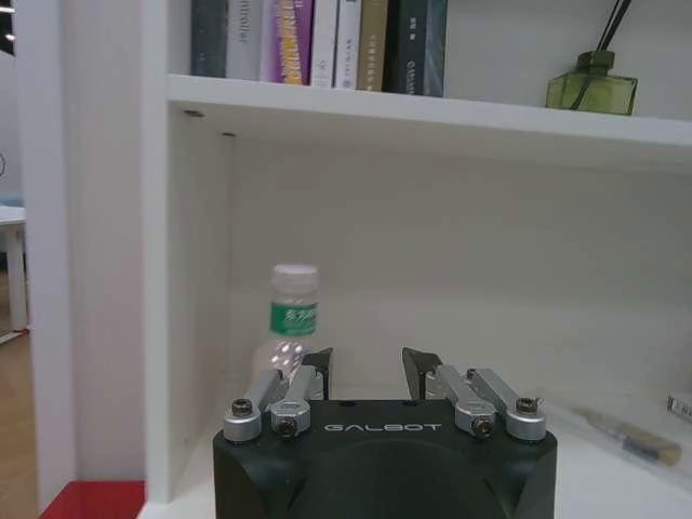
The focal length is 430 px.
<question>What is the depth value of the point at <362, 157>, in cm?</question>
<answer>53.2</answer>
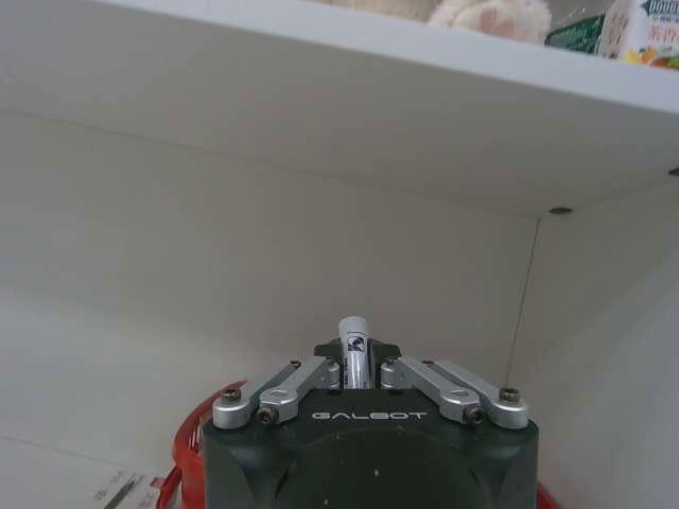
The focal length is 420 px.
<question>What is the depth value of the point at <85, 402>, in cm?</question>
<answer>38.6</answer>
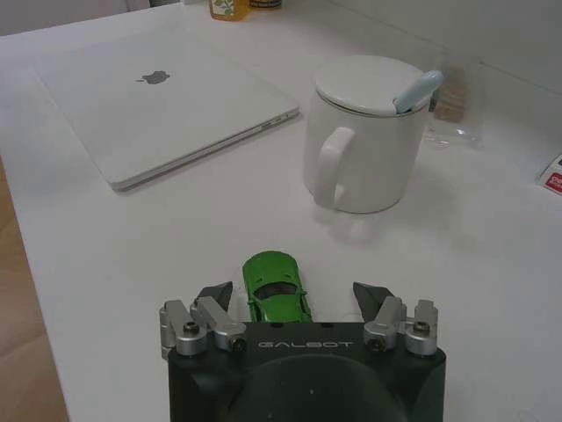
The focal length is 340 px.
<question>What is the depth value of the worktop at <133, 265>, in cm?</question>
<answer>24.0</answer>
